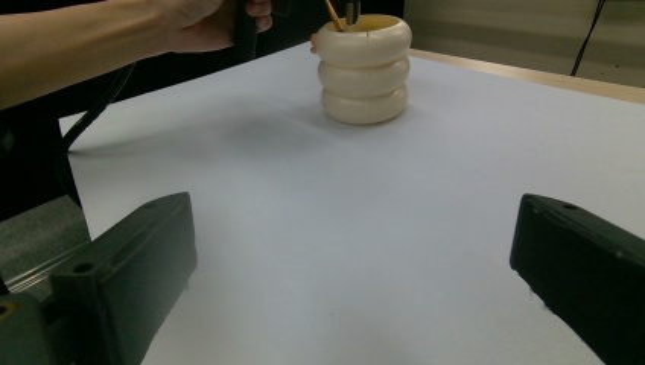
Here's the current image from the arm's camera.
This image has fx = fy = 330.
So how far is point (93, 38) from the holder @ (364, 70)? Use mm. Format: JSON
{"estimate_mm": 253}
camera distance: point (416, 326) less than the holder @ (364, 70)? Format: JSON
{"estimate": true}
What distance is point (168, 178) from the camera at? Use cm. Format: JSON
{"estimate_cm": 33.0}
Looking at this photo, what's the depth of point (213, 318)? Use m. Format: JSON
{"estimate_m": 0.199}
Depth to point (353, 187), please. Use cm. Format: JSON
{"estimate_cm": 28.5}
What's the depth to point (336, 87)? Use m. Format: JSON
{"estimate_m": 0.351}
